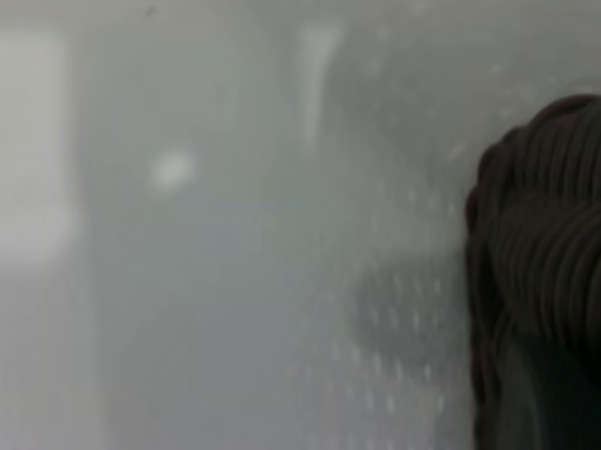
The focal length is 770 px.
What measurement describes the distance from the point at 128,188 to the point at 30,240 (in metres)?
0.023

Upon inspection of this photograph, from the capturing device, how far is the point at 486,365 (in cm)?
18.1

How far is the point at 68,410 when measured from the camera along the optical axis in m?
0.169

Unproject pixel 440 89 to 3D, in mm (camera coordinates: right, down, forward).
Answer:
(32, -31, 174)

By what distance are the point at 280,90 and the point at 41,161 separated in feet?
0.171

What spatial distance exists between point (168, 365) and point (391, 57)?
8.4cm

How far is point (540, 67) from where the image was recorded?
0.181 meters

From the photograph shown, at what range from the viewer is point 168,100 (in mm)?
162

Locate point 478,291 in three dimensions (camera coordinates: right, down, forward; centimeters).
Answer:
(4.1, 1.5, 17.8)

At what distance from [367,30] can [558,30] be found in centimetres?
4.7

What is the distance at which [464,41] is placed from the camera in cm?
17.5

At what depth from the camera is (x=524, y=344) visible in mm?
122

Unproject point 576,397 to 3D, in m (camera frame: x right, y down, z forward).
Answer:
(0.038, 0.024, 0.109)

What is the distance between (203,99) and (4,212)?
47 mm

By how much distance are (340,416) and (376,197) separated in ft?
0.171

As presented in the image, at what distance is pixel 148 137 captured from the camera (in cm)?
16.3

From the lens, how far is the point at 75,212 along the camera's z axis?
16.2 cm

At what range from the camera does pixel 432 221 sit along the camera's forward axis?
0.178 m
